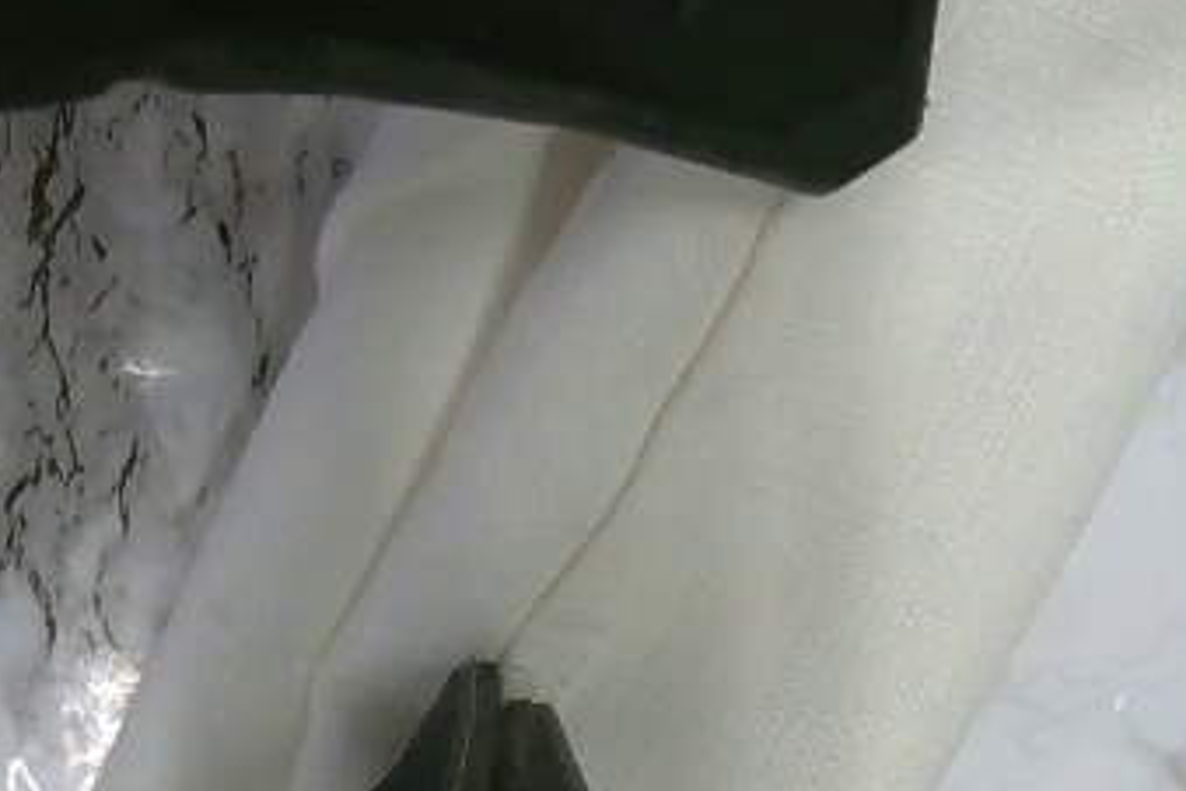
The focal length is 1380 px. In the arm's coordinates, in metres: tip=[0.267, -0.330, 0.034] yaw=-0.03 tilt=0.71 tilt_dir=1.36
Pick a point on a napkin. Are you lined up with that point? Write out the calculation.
Napkin: pixel (911, 400)
Spot straight below the gripper: (496, 692)
Error right in the picture ≈ 0.046 m
Error up in the picture ≈ 0.035 m
Picture right, in the arm's axes = (cos(yaw), sin(yaw)) = (cos(-0.03), sin(-0.03)) = (1.000, -0.030)
Picture up, in the arm's axes = (-sin(yaw), cos(yaw)) = (0.030, 1.000)
Move = error right * picture right + error up * picture up = 0.046 * (1.000, -0.030) + 0.035 * (0.030, 1.000) = (0.047, 0.034) m
New position = tip + move = (0.267, -0.330) + (0.047, 0.034) = (0.314, -0.296) m
Length of the move = sqrt(0.047^2 + 0.034^2) = 0.058 m
Lined up (within 0.02 m)? 0.058 >= 0.02, so no
